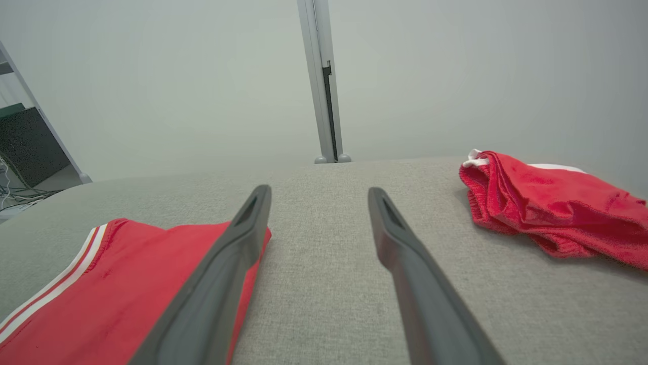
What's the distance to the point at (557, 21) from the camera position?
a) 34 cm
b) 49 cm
b)
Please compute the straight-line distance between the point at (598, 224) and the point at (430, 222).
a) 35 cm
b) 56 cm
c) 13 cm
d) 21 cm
c)
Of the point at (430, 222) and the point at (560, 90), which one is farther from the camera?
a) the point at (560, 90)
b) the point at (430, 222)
a)
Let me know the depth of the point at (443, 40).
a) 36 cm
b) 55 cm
b)
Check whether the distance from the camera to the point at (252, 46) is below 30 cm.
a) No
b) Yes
a)
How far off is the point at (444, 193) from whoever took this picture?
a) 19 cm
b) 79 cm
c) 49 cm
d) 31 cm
d)
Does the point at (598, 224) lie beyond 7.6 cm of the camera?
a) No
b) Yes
b)
